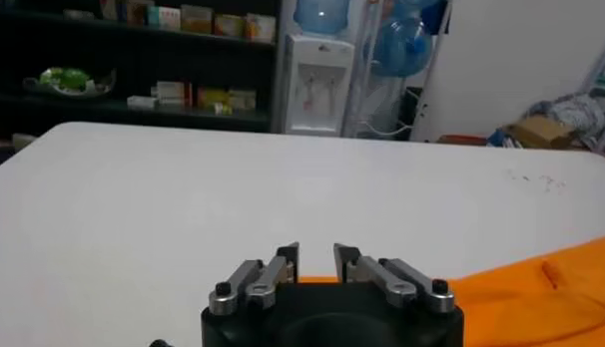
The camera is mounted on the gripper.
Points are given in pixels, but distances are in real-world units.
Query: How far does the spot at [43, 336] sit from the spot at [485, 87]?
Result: approx. 239.9 cm
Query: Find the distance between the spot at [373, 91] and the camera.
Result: approx. 199.7 cm
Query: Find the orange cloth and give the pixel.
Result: [542, 298]
